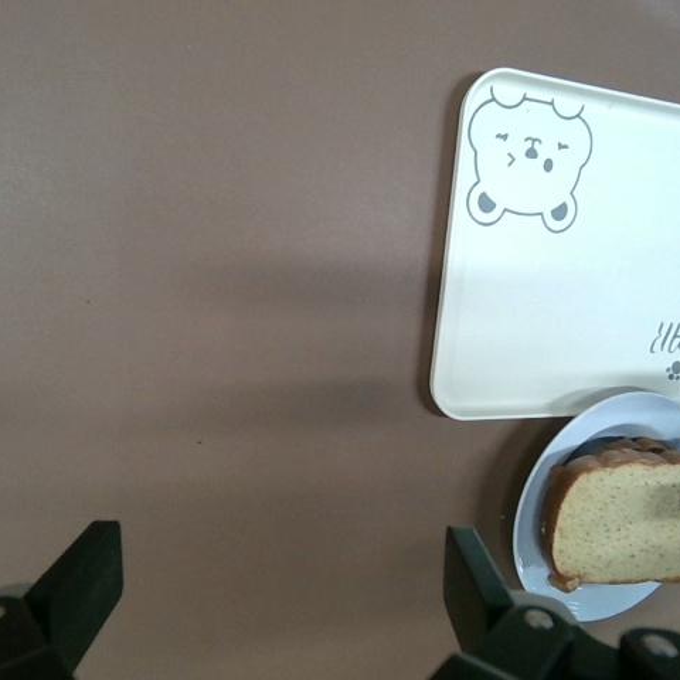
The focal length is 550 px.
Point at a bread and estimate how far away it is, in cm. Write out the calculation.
Pixel: (618, 524)
Opposite edges: (622, 439), (635, 580)
Apparent span = sqrt((635 - 622)^2 + (580 - 439)^2) = 142 px
True span: about 11.8 cm
Distance = focal length * true span / apparent span = 550 * 11.8 / 142 = 45.7 cm
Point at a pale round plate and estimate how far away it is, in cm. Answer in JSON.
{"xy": [633, 414], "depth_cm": 48.1}
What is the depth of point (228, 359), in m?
0.387
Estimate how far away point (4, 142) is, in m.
0.321
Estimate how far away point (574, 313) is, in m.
0.472
